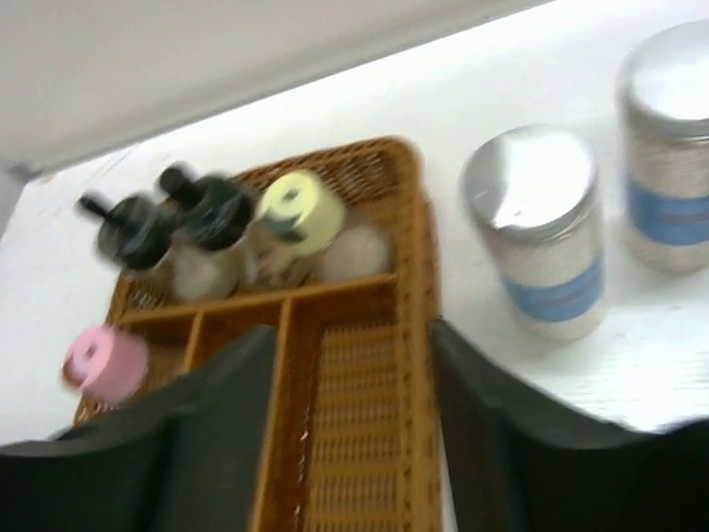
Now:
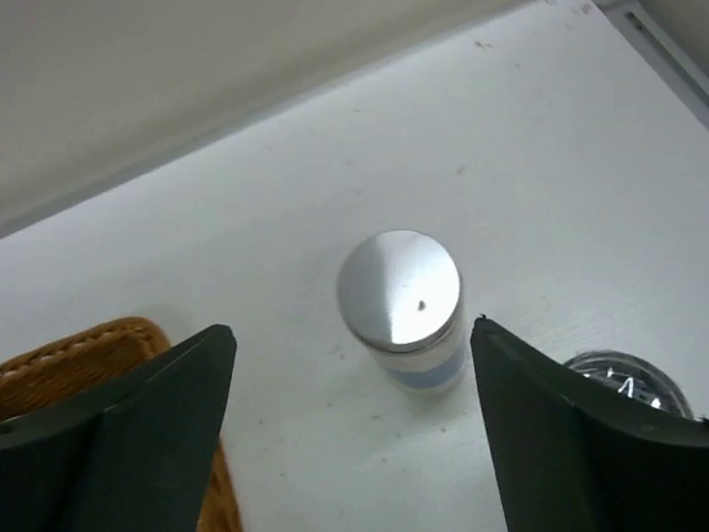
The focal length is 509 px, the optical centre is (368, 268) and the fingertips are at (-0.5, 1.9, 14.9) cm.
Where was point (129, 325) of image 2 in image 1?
[387, 142]
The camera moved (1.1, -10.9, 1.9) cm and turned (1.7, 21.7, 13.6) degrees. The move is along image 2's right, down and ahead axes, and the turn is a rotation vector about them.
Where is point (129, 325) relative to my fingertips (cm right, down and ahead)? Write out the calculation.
Match in image 1: (387, 142)
Lens distortion: small
Corrected for the turn = (387, 142) rotated by (-1.7, -21.7, -13.6) degrees = (158, 173)
Parallax in y = 173 - 325 = -152 px
Pixels from centre = 173 - 268 = -95 px
Depth = (focal length × move down - pixels from centre × move ahead) / parallax = (509 × (-10.9) - (-95) × 1.9) / (-152) = (-5548.1 - (-180.5)) / (-152) = -5367.6 / (-152) = 35.3 cm
Right of the camera = (x - centre x) × depth / focal length = (129 - 368) × 35.3 / 509 = -16.6 cm
Down from the camera = (y - centre y) × depth / focal length = (325 - 268) × 35.3 / 509 = 4.0 cm
From the fingertips = (right, down, depth) - fingertips = (-16.6, 4.0, 35.3) - (-0.5, 1.9, 14.9) = (-16.1, 2.1, 20.4) cm
If I closed now, would that point be between the fingertips? no
